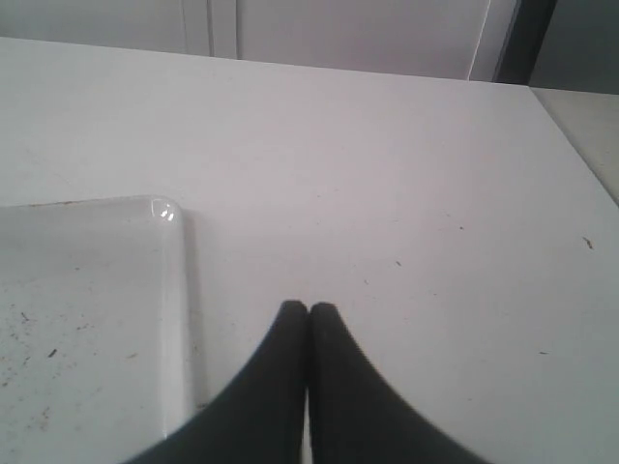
> Which is further into the scene, the spot at pixel <199, 259> or the spot at pixel <177, 417>?
the spot at pixel <199, 259>
> Which of the spot at pixel <468, 133> and the spot at pixel <603, 97> is at the front, depth-wise?
the spot at pixel <468, 133>
> How far back from the lens is the spot at pixel <61, 176>?
17.3 inches
> Tell me the distance from the viewpoint to the spot at pixel <373, 317>.
12.9 inches
> What distance is there between the spot at pixel <177, 417> and the spot at pixel <603, 97>?
28.2 inches
> I'm checking: the spot at pixel <388, 263> further than 8.6 inches from the camera? Reply YES or NO.
YES
> Not the pixel distance, the real one: how far is the spot at pixel <61, 176> from the spot at pixel <199, 259>?
7.0 inches
> What is the Euclidean distance between the spot at pixel <388, 263> and the spot at pixel <468, 133>?
10.4 inches
